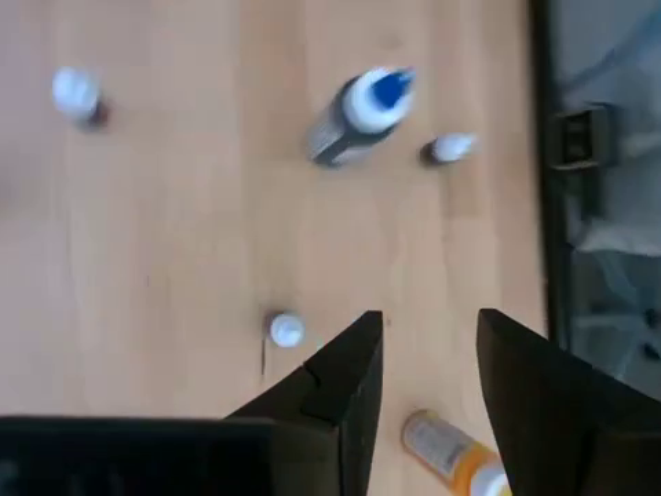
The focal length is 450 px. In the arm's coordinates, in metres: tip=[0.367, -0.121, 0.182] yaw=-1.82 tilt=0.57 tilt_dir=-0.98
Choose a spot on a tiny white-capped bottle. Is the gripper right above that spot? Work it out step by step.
Tiny white-capped bottle: pixel (287, 329)
Spot straight below the gripper: (274, 300)
Gap right in the picture ≈ 0.002 m
Gap up in the picture ≈ -0.015 m
Picture right, in the arm's axes = (cos(yaw), sin(yaw)) = (cos(-1.82), sin(-1.82)) = (-0.247, -0.969)
Picture up, in the arm's axes = (-sin(yaw), cos(yaw)) = (0.969, -0.247)
Move = gap right × picture right + gap up × picture up = 0.002 × (-0.247, -0.969) + (-0.015) × (0.969, -0.247) = (-0.015, 0.002) m
Goal = tip + move = (0.367, -0.121) + (-0.015, 0.002) = (0.352, -0.119) m
Length of the move = √((-0.015)² + 0.002²) = 0.015 m
Lined up (within 0.02 m)? 0.015 < 0.02, so yes
